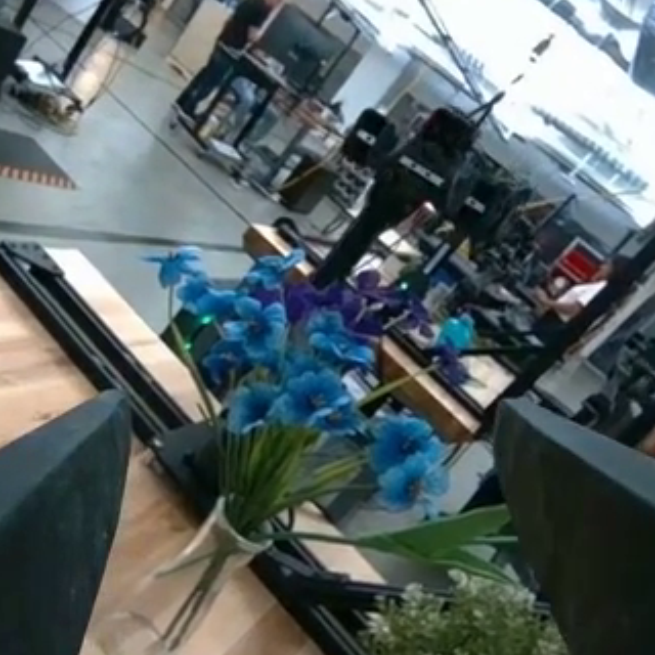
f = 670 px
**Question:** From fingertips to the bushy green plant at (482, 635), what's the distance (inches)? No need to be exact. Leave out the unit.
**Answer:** 17

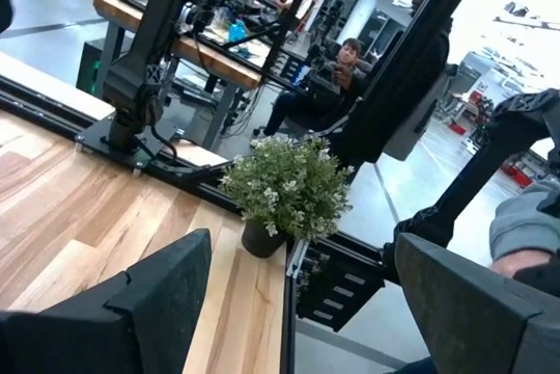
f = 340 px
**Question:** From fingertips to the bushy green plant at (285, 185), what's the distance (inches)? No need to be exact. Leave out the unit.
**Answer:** 14

